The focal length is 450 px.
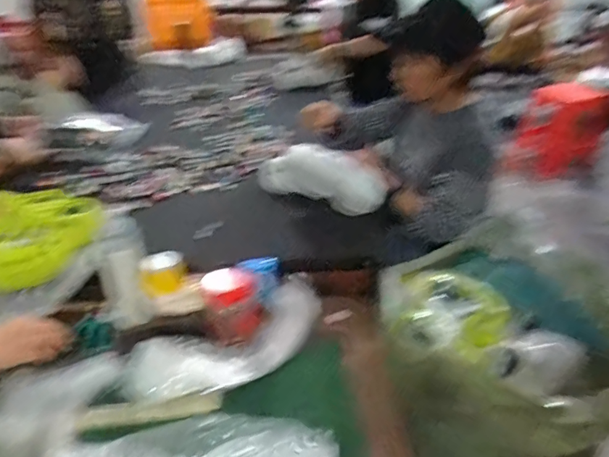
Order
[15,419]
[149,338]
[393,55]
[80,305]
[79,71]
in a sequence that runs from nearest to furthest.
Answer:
1. [15,419]
2. [149,338]
3. [80,305]
4. [393,55]
5. [79,71]

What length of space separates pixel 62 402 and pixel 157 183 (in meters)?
0.670

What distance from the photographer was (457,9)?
111.5cm

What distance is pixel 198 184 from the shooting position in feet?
4.363

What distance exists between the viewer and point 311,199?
1.182m

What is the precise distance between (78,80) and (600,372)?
7.977 ft

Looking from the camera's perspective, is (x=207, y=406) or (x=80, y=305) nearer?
(x=207, y=406)

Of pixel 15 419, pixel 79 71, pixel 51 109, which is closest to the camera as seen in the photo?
pixel 15 419

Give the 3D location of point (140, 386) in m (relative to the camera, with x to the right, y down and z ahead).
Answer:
(-0.293, 0.282, 0.812)

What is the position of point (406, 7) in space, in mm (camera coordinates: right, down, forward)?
(568, -1230, 2534)

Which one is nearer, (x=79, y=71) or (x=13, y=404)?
(x=13, y=404)

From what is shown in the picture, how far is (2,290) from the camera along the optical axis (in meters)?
0.933

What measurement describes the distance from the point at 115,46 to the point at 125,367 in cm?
210.2

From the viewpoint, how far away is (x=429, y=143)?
149.4cm

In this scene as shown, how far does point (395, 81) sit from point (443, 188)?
358 millimetres

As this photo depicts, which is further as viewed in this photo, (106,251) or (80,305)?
(80,305)

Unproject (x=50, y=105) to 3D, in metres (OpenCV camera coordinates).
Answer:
(-1.118, -0.540, 2.005)

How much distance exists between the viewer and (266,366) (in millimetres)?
868

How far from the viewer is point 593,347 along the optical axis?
847mm

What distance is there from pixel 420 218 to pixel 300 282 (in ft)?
1.356

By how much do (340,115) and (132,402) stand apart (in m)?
0.921

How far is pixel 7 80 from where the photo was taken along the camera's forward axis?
2224mm

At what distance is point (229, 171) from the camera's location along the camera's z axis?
1392 mm
